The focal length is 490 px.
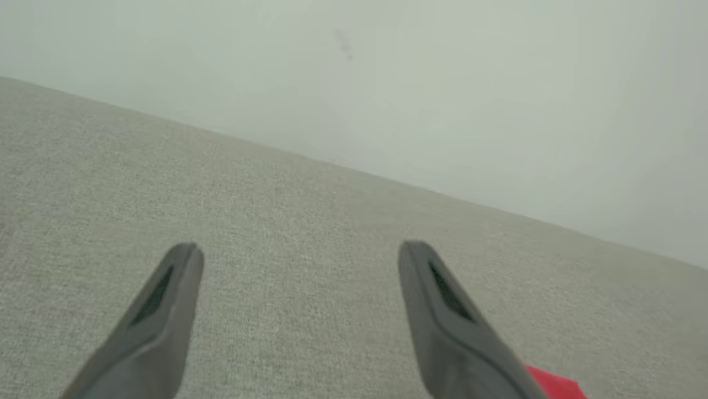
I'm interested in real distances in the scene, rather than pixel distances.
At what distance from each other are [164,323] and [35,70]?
0.574 m

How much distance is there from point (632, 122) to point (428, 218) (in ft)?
1.518

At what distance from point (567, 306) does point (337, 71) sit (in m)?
0.363

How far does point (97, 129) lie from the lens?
33.8 centimetres

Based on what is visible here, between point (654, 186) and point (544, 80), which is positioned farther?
point (654, 186)

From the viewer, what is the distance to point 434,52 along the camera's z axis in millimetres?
615

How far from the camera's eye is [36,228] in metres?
0.225

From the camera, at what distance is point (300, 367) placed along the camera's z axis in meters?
0.221

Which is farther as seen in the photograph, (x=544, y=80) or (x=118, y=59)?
(x=544, y=80)

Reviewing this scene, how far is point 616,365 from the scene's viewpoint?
33.2 cm

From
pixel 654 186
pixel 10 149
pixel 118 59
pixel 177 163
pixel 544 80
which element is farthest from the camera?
pixel 654 186

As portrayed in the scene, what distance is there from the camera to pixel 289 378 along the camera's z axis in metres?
0.214

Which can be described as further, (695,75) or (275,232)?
(695,75)

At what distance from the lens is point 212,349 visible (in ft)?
0.687

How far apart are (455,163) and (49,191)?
0.546 m

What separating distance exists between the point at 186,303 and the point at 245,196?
24.3 centimetres

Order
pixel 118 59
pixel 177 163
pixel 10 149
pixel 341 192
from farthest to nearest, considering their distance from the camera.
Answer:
1. pixel 118 59
2. pixel 341 192
3. pixel 177 163
4. pixel 10 149

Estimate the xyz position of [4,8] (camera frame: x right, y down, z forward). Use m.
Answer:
(-0.375, -0.206, 0.480)

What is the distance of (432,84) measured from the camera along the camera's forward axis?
25.05 inches

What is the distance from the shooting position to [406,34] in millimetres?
594

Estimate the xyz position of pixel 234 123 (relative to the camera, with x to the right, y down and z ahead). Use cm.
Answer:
(-14.9, -9.4, 60.3)

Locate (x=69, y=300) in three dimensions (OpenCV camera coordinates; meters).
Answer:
(-0.121, 0.044, 0.199)

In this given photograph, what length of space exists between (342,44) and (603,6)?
0.320 meters
